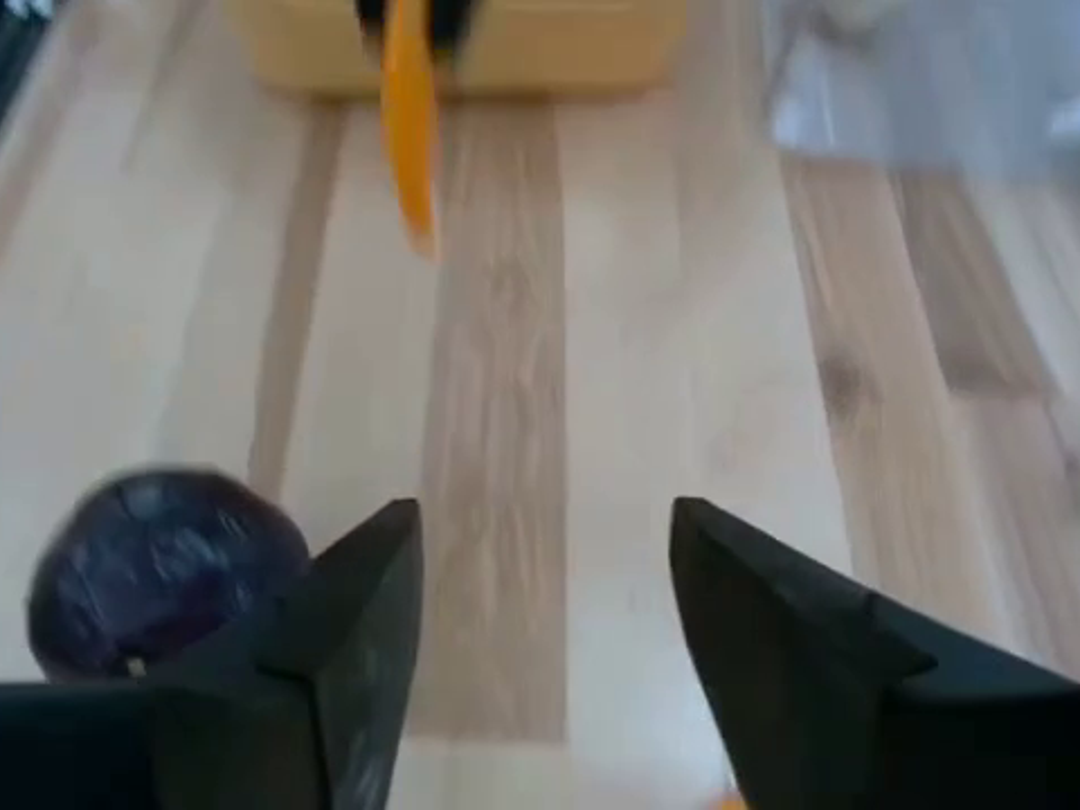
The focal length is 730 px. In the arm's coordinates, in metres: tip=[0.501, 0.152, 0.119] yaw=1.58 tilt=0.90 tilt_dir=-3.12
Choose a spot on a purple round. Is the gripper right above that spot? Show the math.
Purple round: pixel (158, 572)
Going straight down, the gripper lands at: (524, 682)
Offset right in the picture ≈ -0.084 m
Offset up in the picture ≈ 0.013 m
Picture right, in the arm's axes = (cos(yaw), sin(yaw)) = (cos(1.58), sin(1.58)) = (-0.009, 1.000)
Picture up, in the arm's axes = (-sin(yaw), cos(yaw)) = (-1.000, -0.009)
Move = offset right · picture right + offset up · picture up = -0.084 · (-0.009, 1.000) + 0.013 · (-1.000, -0.009) = (-0.012, -0.084) m
Goal = tip + move = (0.501, 0.152) + (-0.012, -0.084) = (0.489, 0.068) m
Distance to move = √((-0.012)² + (-0.084)²) = 0.085 m
Lined up (within 0.02 m)? 0.085 ≥ 0.02, so no
